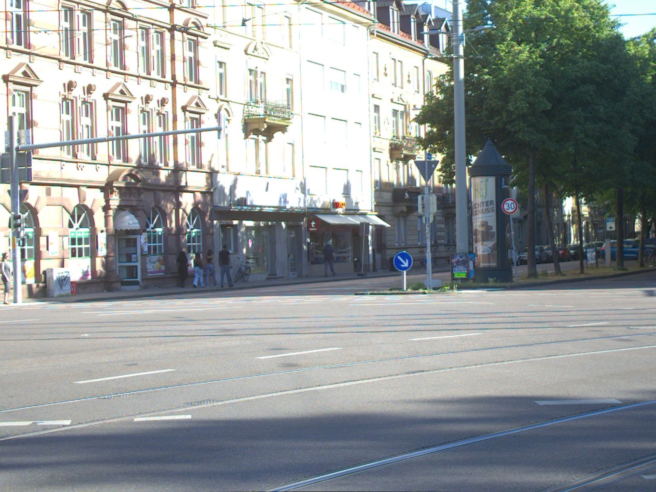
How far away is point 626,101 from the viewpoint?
5682cm

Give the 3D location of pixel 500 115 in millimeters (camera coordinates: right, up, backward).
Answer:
(6897, 5155, -56070)

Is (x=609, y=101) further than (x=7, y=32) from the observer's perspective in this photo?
Yes

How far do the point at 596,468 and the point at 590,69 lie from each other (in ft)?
157

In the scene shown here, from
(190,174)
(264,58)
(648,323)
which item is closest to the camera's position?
(648,323)

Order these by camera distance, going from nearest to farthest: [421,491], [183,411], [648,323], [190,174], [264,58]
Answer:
[421,491] < [183,411] < [648,323] < [190,174] < [264,58]

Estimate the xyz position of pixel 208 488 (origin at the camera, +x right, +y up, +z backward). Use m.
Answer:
(-0.71, -1.43, -8.37)

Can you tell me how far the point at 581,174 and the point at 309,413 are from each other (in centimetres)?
5522

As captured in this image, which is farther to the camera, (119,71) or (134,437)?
(119,71)

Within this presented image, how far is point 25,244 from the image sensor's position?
50.9 meters

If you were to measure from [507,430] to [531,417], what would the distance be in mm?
779

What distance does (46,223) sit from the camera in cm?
5222

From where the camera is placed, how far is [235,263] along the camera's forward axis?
61822 millimetres

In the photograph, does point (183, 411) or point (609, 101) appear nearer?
point (183, 411)

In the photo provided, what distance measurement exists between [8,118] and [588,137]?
22623 millimetres

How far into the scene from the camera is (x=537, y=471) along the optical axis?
28.9ft

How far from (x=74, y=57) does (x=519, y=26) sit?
689 inches

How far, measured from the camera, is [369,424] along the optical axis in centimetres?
1088

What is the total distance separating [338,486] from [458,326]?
1423cm

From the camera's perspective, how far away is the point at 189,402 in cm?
1294

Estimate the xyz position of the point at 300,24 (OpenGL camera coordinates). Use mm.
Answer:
(-1472, 11700, -74728)

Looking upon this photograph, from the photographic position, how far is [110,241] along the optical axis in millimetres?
56273

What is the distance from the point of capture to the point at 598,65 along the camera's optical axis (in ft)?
181
